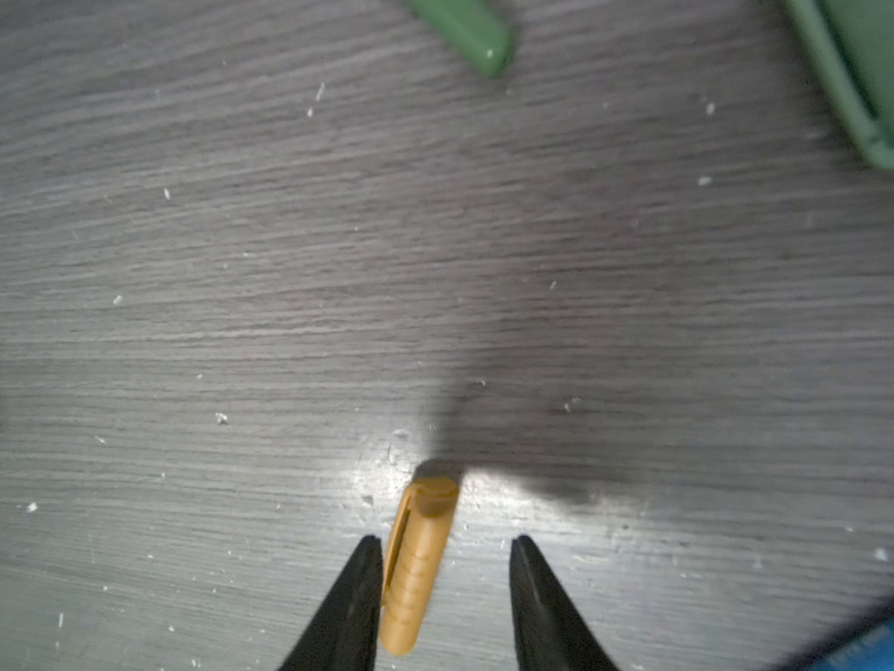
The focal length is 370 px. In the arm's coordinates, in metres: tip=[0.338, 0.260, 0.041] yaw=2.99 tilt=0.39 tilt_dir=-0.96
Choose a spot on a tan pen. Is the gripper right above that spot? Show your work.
Tan pen: at (418, 534)
Spot straight below the gripper: (460, 509)
Error right in the picture ≈ -0.011 m
Error up in the picture ≈ -0.006 m
Picture right, in the arm's axes = (cos(yaw), sin(yaw)) = (cos(2.99), sin(2.99)) = (-0.989, 0.151)
Picture up, in the arm's axes = (-sin(yaw), cos(yaw)) = (-0.151, -0.989)
Move = error right × picture right + error up × picture up = -0.011 × (-0.989, 0.151) + (-0.006) × (-0.151, -0.989) = (0.012, 0.004) m
Goal = tip + move = (0.338, 0.260) + (0.012, 0.004) = (0.350, 0.264) m
Length of the move = √(0.012² + 0.004²) = 0.013 m
Lined up (within 0.02 m)? 0.013 < 0.02, so yes
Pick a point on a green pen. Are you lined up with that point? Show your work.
Green pen: at (478, 33)
Spot straight below the gripper: (460, 509)
Error right in the picture ≈ 0.006 m
Error up in the picture ≈ 0.115 m
Picture right, in the arm's axes = (cos(yaw), sin(yaw)) = (cos(2.99), sin(2.99)) = (-0.989, 0.151)
Picture up, in the arm's axes = (-sin(yaw), cos(yaw)) = (-0.151, -0.989)
Move = error right × picture right + error up × picture up = 0.006 × (-0.989, 0.151) + 0.115 × (-0.151, -0.989) = (-0.023, -0.113) m
Goal = tip + move = (0.338, 0.260) + (-0.023, -0.113) = (0.315, 0.147) m
Length of the move = √((-0.023)² + (-0.113)²) = 0.115 m
Lined up (within 0.02 m)? 0.115 ≥ 0.02, so no
